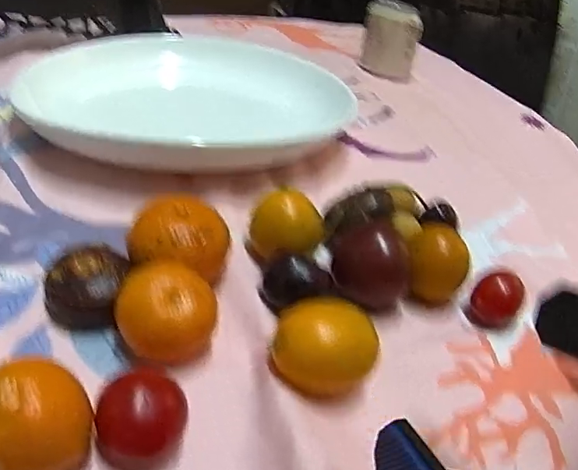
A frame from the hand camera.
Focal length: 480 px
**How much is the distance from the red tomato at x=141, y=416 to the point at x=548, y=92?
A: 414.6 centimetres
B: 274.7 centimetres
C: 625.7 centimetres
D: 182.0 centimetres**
D: 182.0 centimetres

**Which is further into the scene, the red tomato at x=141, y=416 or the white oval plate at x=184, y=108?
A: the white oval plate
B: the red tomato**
A: the white oval plate

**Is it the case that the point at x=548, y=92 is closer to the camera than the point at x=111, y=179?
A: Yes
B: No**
B: No

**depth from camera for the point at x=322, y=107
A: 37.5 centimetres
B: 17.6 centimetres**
A: 37.5 centimetres

